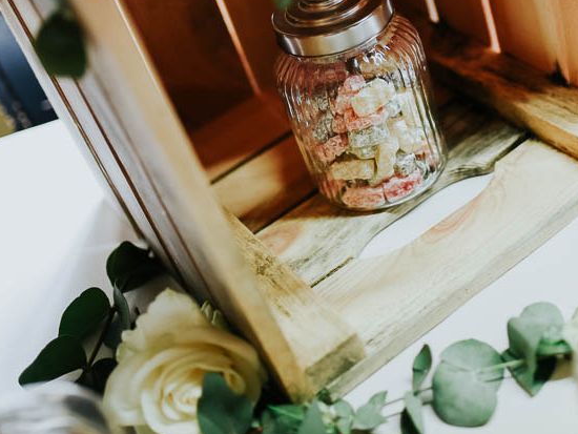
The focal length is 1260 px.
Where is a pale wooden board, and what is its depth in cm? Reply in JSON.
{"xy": [174, 169], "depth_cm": 73.4}
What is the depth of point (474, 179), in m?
0.991
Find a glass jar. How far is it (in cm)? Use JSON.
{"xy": [358, 95], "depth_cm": 92.3}
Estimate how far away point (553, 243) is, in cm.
91.7
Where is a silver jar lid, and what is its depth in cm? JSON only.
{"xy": [333, 17], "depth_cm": 92.0}
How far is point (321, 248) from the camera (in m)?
0.964
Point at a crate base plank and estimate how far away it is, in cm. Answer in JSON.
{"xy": [460, 253], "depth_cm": 90.8}
